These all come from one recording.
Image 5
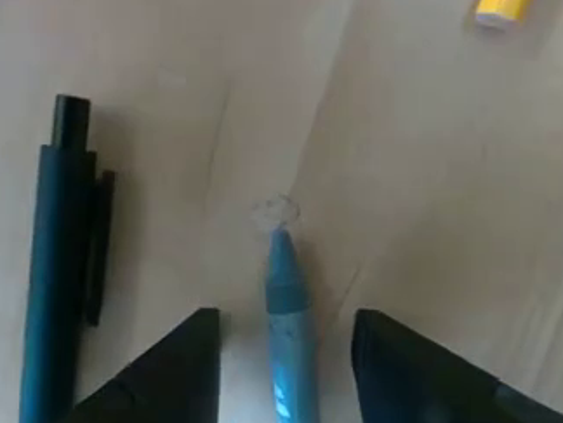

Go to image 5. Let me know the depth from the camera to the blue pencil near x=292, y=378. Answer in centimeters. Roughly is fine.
Roughly 10 centimeters.
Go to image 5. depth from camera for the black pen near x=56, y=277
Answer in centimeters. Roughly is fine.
Roughly 10 centimeters.
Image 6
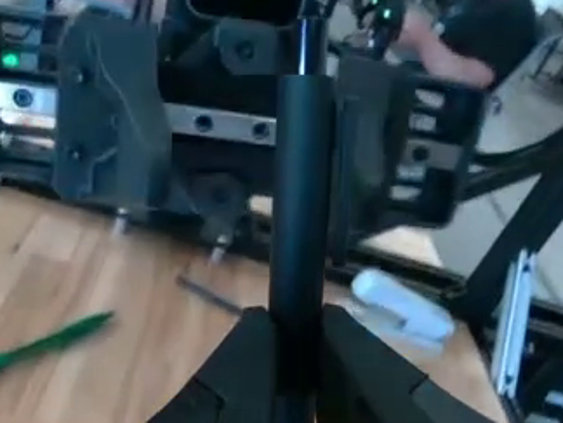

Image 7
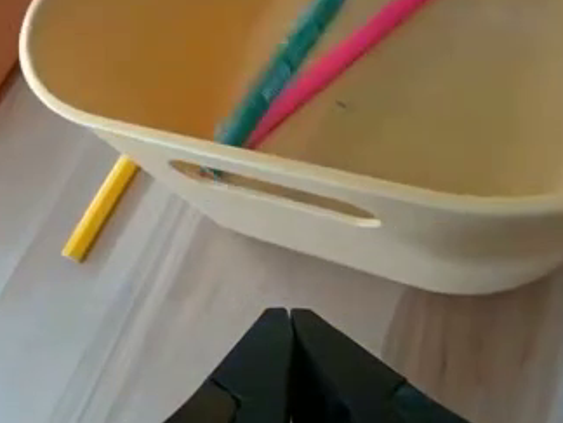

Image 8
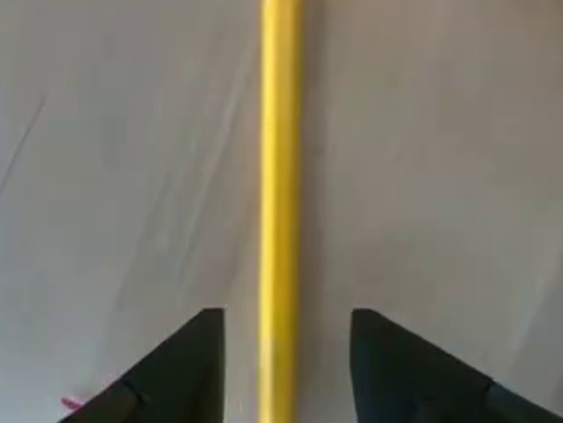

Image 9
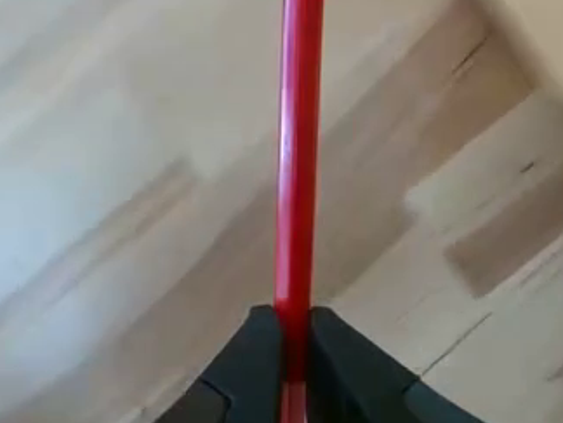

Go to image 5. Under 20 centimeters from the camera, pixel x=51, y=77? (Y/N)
Y.
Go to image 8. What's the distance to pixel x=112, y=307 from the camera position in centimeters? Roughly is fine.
Roughly 12 centimeters.
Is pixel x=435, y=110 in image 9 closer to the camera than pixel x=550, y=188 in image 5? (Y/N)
N.
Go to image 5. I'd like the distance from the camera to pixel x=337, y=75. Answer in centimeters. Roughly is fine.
Roughly 10 centimeters.
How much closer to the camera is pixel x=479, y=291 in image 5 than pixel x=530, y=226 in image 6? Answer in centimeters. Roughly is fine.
50 centimeters.
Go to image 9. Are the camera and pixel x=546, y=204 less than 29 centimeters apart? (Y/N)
Y.
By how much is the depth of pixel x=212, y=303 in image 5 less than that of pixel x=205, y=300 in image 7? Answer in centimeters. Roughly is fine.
8 centimeters.
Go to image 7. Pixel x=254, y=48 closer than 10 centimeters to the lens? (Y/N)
N.
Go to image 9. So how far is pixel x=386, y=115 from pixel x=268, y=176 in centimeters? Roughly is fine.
Roughly 4 centimeters.
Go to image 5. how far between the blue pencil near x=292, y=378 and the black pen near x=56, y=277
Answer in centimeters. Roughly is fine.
Roughly 5 centimeters.
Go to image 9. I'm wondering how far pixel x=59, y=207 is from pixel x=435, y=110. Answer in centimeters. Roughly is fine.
Roughly 13 centimeters.
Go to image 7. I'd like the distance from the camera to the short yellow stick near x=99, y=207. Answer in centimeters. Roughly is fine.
Roughly 20 centimeters.
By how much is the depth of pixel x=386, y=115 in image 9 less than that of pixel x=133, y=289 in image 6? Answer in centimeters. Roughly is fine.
33 centimeters.
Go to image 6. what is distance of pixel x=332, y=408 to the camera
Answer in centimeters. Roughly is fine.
Roughly 8 centimeters.
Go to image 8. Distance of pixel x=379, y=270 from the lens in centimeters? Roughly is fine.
Roughly 12 centimeters.
